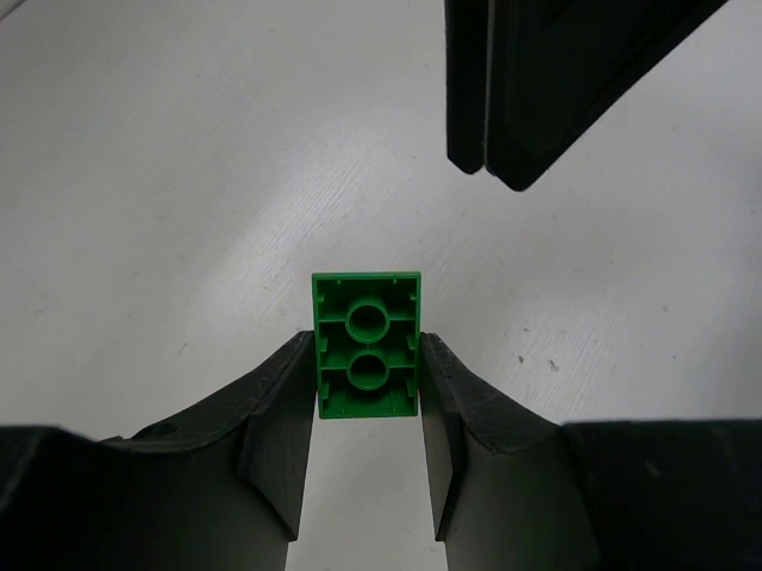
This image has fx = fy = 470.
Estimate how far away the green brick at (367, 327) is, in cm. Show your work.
Physical size ≈ 4.5 cm
Endpoints: (366, 274), (369, 417)
Apparent size = √((369 - 366)² + (417 - 274)²) = 143 px
Depth = focal length × physical size / apparent size = 470 × 4.5 / 143 = 14.8 cm
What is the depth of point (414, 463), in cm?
33.5
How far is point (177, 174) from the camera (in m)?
0.359
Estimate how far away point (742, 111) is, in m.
0.468
